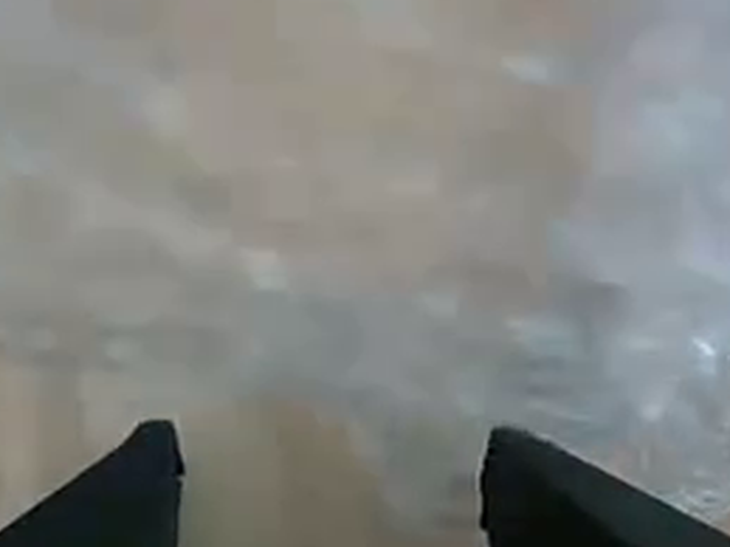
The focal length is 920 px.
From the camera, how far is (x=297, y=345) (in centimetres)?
12.2

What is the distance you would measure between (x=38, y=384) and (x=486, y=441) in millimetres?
59

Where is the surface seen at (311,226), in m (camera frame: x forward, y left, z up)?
(0.127, 0.008, 0.006)

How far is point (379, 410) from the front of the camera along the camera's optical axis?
0.12m

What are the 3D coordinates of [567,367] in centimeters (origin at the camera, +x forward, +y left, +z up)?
(12.3, -2.6, -1.3)

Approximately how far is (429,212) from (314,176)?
0.02m

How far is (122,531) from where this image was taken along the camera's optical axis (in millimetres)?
75

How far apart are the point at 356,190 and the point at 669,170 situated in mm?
43

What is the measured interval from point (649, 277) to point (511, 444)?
37mm

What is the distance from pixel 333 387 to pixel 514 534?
0.03 metres

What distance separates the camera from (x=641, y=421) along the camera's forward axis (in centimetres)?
12.2

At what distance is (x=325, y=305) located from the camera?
0.12 m

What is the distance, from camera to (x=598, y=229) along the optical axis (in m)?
0.13

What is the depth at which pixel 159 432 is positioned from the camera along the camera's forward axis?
95 millimetres

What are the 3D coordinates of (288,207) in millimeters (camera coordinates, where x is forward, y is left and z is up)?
(127, 11, 9)

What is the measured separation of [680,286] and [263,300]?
56mm

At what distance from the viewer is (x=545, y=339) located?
0.405 feet

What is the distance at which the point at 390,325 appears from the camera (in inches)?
4.86
